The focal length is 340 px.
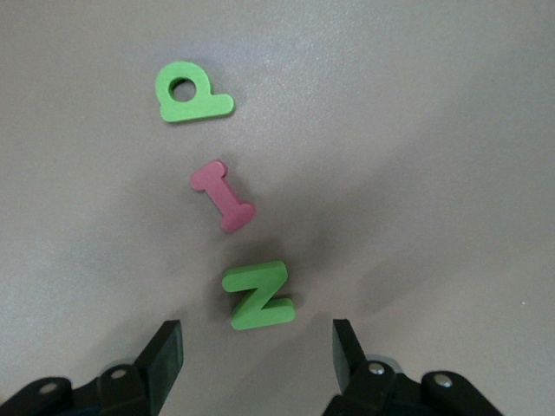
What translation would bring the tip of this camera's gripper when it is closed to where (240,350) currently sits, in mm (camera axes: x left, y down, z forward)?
(9, 13, 9)

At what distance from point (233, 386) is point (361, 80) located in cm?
16.6

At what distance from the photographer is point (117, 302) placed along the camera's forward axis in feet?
0.544

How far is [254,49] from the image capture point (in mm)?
146

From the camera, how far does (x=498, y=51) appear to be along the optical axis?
149 mm

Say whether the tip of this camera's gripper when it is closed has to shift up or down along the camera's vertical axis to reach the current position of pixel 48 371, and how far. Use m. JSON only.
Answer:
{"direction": "down", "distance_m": 0.024}

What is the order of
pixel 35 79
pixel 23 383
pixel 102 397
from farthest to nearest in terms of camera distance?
pixel 23 383
pixel 35 79
pixel 102 397

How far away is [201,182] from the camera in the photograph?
0.149m

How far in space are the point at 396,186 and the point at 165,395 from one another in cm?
13.4

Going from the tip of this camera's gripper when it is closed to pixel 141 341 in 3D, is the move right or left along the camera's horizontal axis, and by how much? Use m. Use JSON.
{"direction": "left", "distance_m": 0.059}

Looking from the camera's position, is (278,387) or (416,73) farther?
(278,387)

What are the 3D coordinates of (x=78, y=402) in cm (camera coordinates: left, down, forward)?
(6.2, 6.0, 10.3)

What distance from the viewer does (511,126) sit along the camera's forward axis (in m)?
0.156

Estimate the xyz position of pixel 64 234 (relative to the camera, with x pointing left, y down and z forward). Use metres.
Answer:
(0.102, 0.012, 0.159)

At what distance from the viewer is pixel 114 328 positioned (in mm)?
168

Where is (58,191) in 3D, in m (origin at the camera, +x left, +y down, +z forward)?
(0.103, -0.009, 0.155)

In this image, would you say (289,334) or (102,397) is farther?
(289,334)

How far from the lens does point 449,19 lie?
14.6 cm

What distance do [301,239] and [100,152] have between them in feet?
0.334

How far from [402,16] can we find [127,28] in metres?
0.119

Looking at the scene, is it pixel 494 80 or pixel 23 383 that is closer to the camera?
pixel 494 80

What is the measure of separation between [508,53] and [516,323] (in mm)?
135

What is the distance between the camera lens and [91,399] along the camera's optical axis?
0.103m

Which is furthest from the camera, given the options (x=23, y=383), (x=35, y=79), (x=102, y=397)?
(x=23, y=383)

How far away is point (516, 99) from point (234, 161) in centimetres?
13.3

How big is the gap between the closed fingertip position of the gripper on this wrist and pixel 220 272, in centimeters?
3.4

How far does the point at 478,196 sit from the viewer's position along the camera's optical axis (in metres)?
0.162
